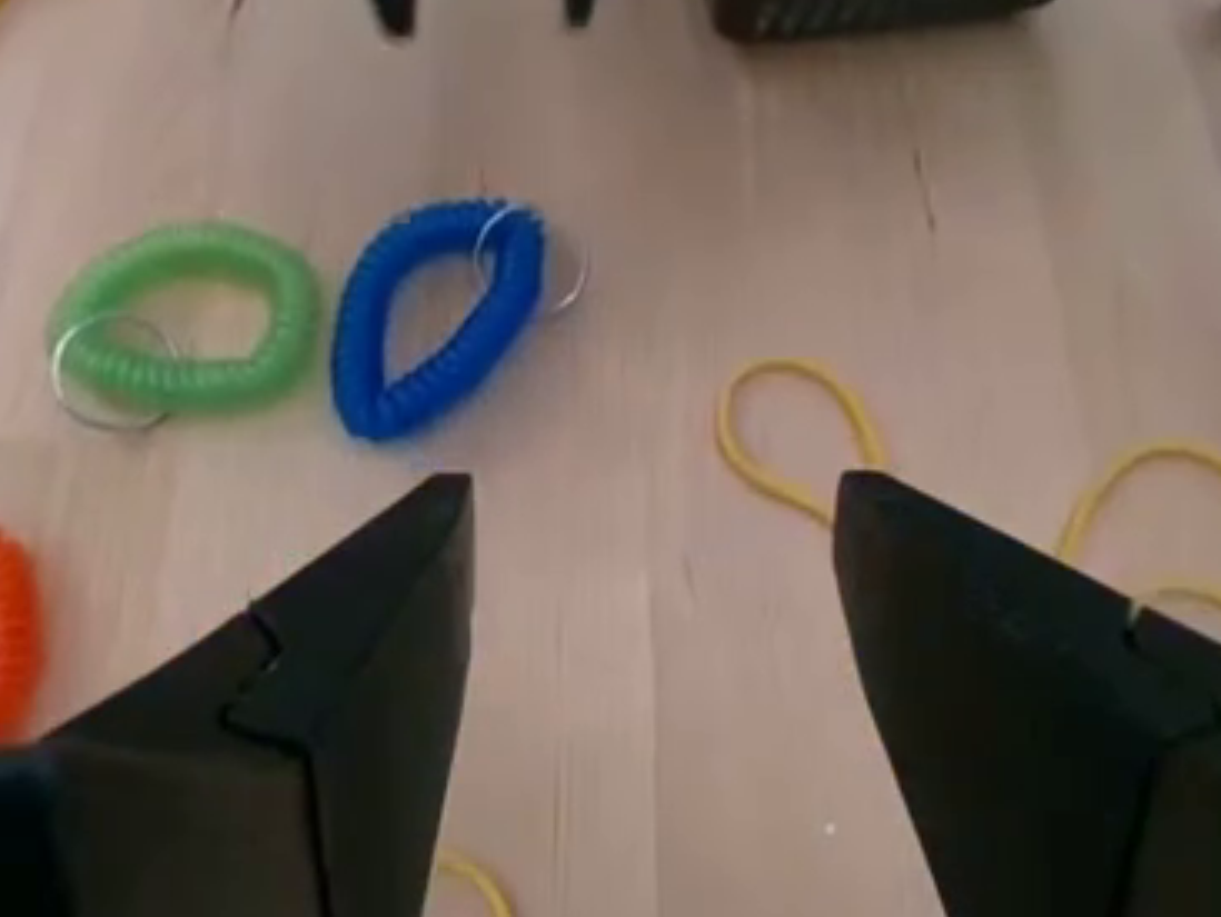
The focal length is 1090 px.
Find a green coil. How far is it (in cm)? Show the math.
Position in the image: (145, 378)
Edge pixels: (51, 316), (318, 316)
Size in the image = 318 − 51 = 267 px
Actual size ≈ 5.6 cm
Depth = focal length × actual size / size in the image = 1090 × 5.6 / 267 = 22.9 cm
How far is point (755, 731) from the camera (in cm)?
19.8
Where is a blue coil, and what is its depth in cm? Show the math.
Position in the image: (432, 231)
Edge pixels: (347, 429), (503, 205)
Size in the image = √((503 − 347)² + (429 − 205)²) = 273 px
Actual size ≈ 5.8 cm
Depth = focal length × actual size / size in the image = 1090 × 5.8 / 273 = 23.2 cm
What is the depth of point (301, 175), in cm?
24.5
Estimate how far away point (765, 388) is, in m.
0.228
